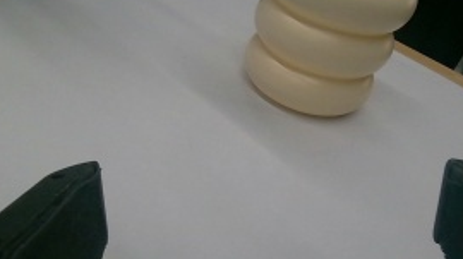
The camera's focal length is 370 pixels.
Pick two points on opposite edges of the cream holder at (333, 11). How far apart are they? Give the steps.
True span ≈ 9.4 cm
Edges: (258, 7), (390, 51)
Apparent span = √((390 − 258)² + (51 − 7)²) = 139 px
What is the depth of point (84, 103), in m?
0.229
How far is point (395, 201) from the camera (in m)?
0.228
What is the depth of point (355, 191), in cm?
22.7
